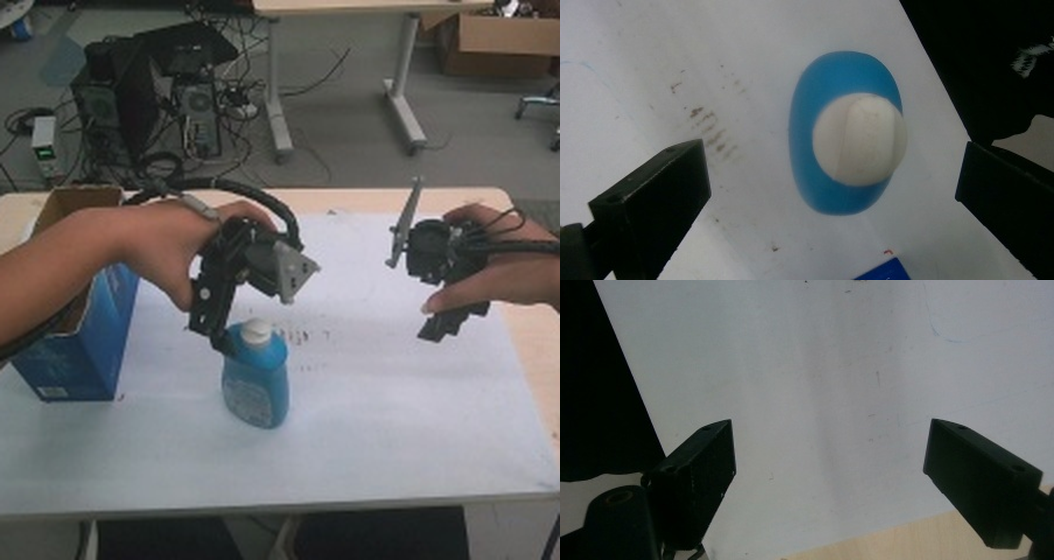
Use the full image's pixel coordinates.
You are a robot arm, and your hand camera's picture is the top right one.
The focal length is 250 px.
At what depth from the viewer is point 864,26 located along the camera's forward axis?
256 mm

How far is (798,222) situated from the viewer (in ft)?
0.964

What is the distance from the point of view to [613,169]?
0.916ft

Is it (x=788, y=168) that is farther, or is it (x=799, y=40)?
(x=788, y=168)

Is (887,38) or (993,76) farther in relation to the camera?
(993,76)

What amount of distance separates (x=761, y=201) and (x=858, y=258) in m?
0.137

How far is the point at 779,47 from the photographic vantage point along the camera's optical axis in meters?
0.258

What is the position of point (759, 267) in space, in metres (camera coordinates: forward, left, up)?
(0.303, 0.057, -0.153)

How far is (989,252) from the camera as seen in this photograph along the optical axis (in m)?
0.306

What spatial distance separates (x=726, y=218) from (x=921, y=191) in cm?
22.8

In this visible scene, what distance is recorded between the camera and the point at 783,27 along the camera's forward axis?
25.4 cm

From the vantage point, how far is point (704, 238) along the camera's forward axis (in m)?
0.295

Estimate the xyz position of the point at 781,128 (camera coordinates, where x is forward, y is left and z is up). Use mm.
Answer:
(274, 27, 12)

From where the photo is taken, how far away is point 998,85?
28.7 cm

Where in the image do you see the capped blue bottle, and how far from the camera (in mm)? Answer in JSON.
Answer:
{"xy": [845, 149], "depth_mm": 82}

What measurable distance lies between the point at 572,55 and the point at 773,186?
0.246 m

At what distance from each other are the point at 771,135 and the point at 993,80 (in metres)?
0.258

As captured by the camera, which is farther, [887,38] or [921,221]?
[921,221]
